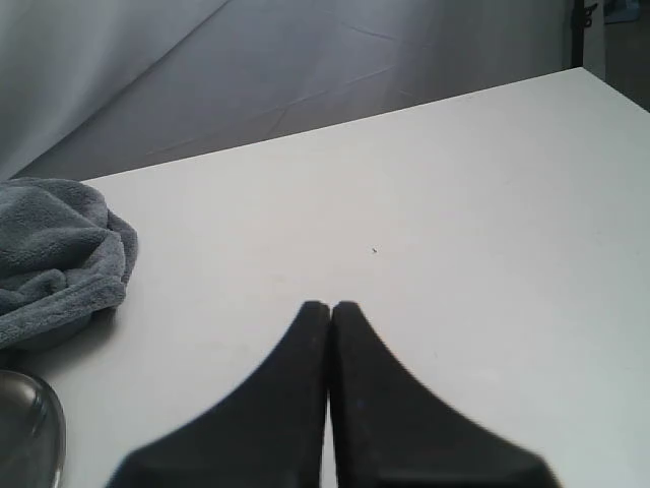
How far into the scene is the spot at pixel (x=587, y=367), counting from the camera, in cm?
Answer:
30.1 cm
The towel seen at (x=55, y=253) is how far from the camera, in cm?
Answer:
45.9 cm
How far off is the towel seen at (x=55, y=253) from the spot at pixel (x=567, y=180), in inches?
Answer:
18.5 in
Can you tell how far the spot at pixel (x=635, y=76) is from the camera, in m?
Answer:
2.320 m
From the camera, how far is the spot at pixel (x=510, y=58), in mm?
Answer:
1090 mm
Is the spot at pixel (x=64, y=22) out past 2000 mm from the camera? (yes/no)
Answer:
no
